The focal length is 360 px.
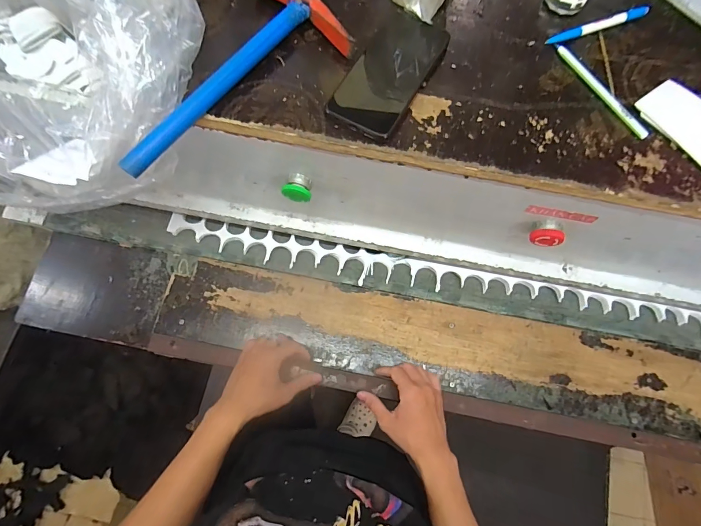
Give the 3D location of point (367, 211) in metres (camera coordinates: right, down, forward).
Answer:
(0.030, -0.086, 0.605)

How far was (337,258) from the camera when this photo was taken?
61.7 cm

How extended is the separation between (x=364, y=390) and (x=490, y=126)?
39.3cm

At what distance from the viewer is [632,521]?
1.316 metres

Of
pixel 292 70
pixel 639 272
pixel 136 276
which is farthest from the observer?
pixel 136 276

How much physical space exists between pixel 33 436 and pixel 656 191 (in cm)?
218.2

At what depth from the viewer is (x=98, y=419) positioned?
148.1 cm

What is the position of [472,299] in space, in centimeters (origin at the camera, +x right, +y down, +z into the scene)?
(20.9, 6.4, 60.3)

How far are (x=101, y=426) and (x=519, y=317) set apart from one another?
66.19 inches

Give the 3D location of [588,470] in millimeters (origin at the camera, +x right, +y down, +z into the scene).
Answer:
(958, 838, 1373)

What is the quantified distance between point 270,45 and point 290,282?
34.7 centimetres

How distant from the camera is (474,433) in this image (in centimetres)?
156.6

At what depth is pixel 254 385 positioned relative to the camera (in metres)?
0.481

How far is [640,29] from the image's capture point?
0.429m

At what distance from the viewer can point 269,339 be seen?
541mm

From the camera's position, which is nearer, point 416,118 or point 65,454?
point 416,118

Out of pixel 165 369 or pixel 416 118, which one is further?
pixel 165 369

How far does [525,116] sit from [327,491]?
0.466 metres

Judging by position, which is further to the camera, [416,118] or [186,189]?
[186,189]

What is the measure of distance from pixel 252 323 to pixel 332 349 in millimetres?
143

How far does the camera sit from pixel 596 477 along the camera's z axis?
1.360 metres

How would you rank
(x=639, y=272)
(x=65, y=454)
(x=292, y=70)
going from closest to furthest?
(x=292, y=70), (x=639, y=272), (x=65, y=454)

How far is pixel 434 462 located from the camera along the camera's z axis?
1.458ft
